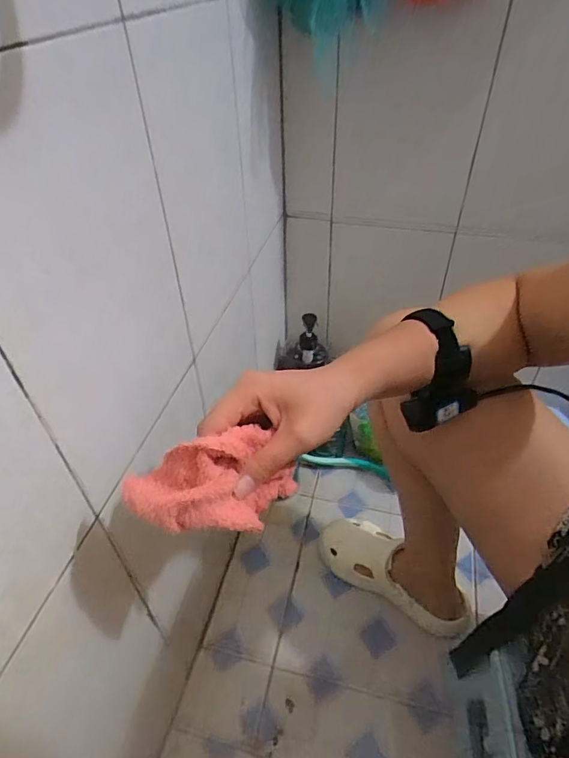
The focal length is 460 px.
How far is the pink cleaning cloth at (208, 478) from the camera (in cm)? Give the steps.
Endpoints: (134, 514), (291, 466)
Physical size ≈ 11.6 cm
Size in pixels = sqrt((291 - 134)^2 + (514 - 466)^2) = 164 px
Distance from the camera = focal length * physical size / size in pixels = 460 * 11.6 / 164 = 32.5 cm
